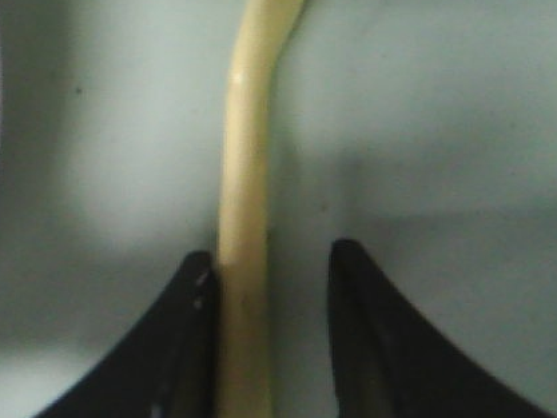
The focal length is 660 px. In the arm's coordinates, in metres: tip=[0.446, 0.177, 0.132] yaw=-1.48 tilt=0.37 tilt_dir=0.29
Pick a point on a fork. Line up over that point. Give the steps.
Fork: at (249, 146)
Going straight down, the gripper lands at: (284, 293)
Offset right in the image ≈ -0.006 m
Offset up in the image ≈ 0.028 m
Image right, in the arm's axes = (cos(yaw), sin(yaw)) = (cos(-1.48), sin(-1.48)) = (0.091, -0.996)
Image up, in the arm's axes = (-sin(yaw), cos(yaw)) = (0.996, 0.091)
Move = offset right × image right + offset up × image up = -0.006 × (0.091, -0.996) + 0.028 × (0.996, 0.091) = (0.027, 0.009) m
Goal = tip + move = (0.446, 0.177) + (0.027, 0.009) = (0.473, 0.186) m
Length of the move = √(0.027² + 0.009²) = 0.028 m
Lined up before moving (within 0.02 m)? 0.028 ≥ 0.02, so no
